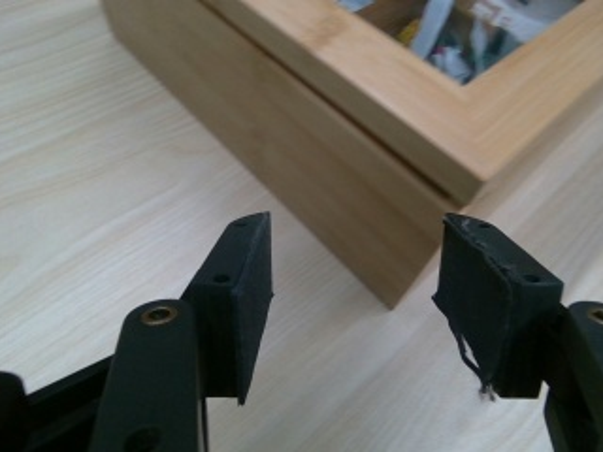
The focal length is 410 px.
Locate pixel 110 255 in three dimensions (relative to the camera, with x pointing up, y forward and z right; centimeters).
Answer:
(-1.2, 17.9, -8.1)

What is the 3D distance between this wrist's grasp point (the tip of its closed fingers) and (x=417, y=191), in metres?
0.024

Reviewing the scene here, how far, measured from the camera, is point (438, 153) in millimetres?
104

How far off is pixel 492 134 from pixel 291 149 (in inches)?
3.00

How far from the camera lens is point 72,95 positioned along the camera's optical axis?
225 mm

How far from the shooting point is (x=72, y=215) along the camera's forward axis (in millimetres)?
188

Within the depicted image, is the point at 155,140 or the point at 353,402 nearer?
the point at 353,402

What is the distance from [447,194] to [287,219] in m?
0.094

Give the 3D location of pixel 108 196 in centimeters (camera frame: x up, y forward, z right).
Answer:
(1.3, 19.3, -8.9)

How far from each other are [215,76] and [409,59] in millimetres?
88

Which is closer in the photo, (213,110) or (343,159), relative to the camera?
(343,159)

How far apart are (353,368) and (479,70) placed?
123 millimetres

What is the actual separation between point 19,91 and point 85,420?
224 millimetres

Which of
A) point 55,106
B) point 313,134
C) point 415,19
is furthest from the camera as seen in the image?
point 55,106

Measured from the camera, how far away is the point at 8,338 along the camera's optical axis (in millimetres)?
159

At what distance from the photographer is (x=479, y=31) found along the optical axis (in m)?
0.151

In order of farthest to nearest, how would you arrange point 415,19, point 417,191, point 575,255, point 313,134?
point 575,255 → point 415,19 → point 313,134 → point 417,191

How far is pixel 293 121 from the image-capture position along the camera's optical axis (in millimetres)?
145

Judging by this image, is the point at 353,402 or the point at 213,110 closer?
the point at 353,402

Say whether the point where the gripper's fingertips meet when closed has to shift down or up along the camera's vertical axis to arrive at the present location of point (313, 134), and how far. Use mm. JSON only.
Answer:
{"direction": "up", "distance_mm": 39}

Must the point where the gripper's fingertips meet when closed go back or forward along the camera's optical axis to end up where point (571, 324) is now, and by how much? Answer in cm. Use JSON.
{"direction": "back", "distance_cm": 4.9}

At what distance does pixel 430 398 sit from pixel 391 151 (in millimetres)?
98

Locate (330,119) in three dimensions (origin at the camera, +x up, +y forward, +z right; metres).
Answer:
(0.033, 0.127, 0.009)

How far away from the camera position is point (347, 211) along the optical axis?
0.152 metres

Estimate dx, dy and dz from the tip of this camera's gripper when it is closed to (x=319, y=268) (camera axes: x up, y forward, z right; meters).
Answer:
(-0.011, 0.067, -0.008)

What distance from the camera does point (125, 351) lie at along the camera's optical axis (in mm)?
62

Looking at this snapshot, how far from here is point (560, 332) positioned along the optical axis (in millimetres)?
68
